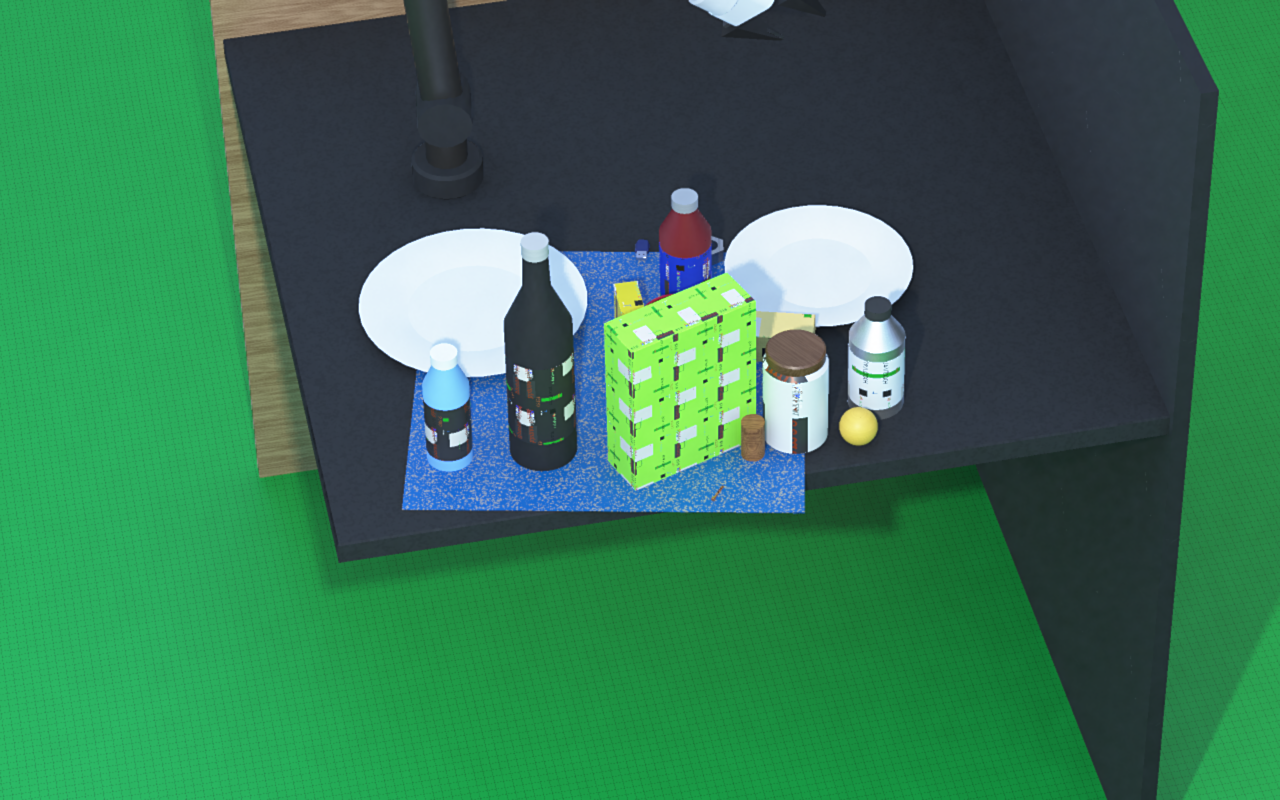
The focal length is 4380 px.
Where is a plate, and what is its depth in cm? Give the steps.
Pixel: (819, 262)
Edge pixels: (732, 241), (906, 285)
Span in the image = √((906 − 732)² + (285 − 241)²) = 179 px
Actual span ≈ 21.5 cm
Depth = focal length × actual span ÷ span in the image = 4380 × 21.5 ÷ 179 = 526.1 cm
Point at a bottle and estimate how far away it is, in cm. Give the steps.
Pixel: (539, 367)
Edge pixels: (505, 353), (573, 350)
Span in the image = √((573 − 505)² + (353 − 350)²) = 68 px
Actual span ≈ 7.4 cm
Depth = focal length × actual span ÷ span in the image = 4380 × 7.4 ÷ 68 = 476.6 cm
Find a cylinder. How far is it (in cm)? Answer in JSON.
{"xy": [752, 437], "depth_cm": 485.7}
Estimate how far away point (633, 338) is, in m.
4.730
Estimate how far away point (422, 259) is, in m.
5.137
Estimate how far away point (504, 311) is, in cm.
507.5
